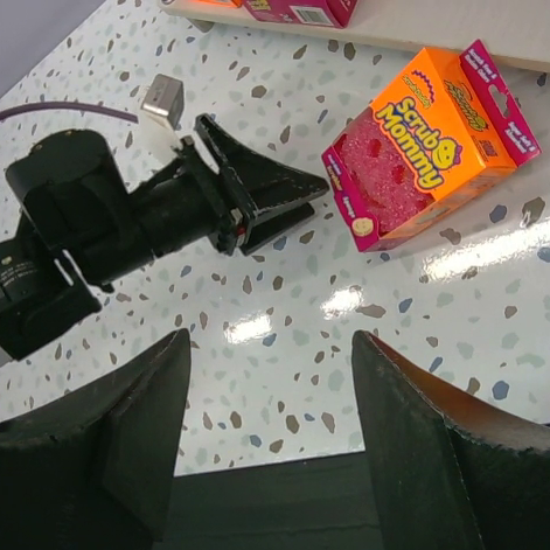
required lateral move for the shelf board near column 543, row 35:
Right.
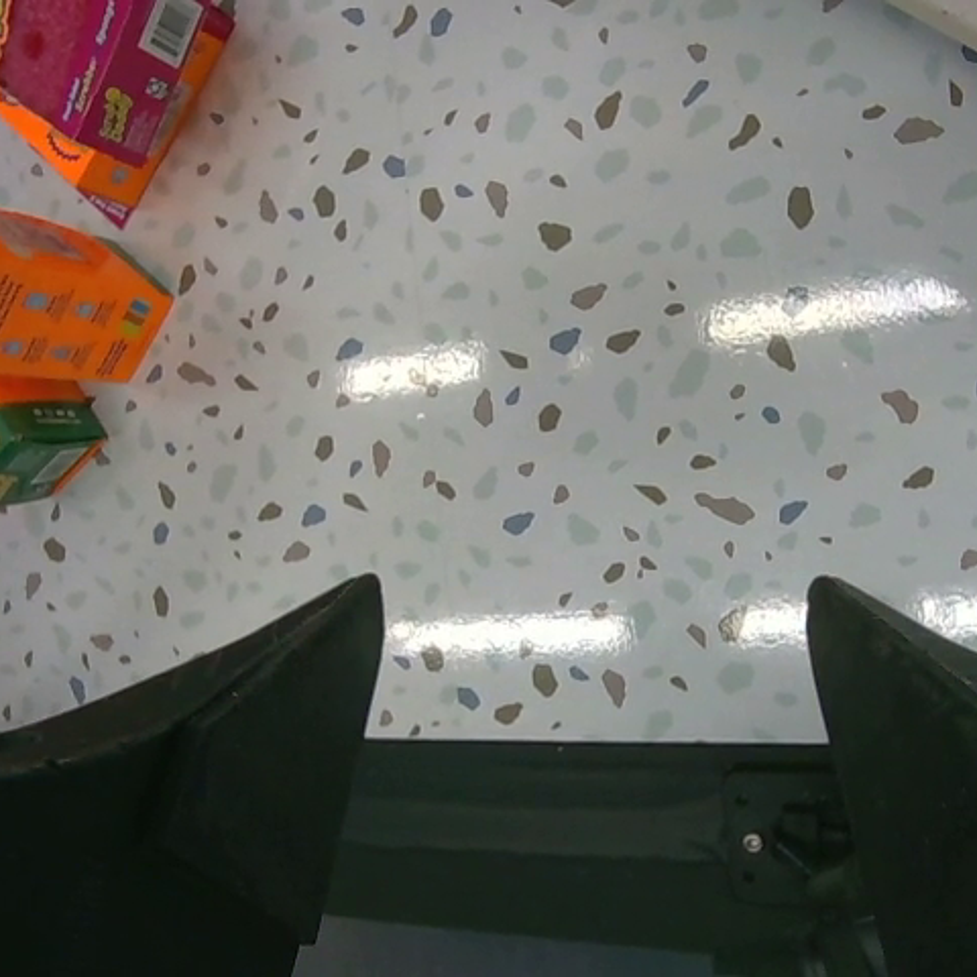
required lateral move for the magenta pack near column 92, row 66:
Left.
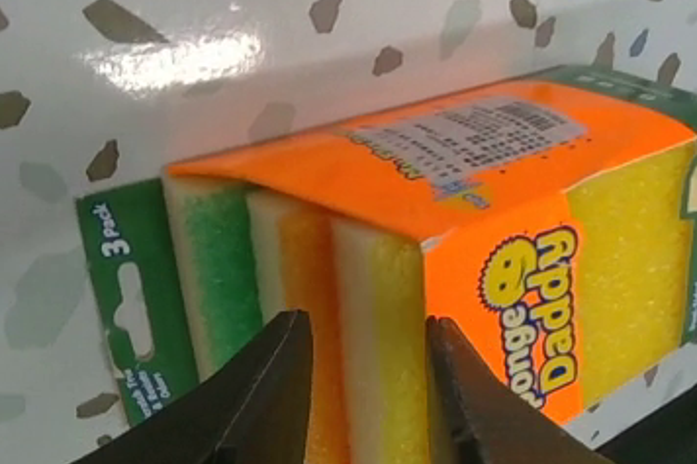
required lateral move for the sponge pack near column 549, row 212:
Right.
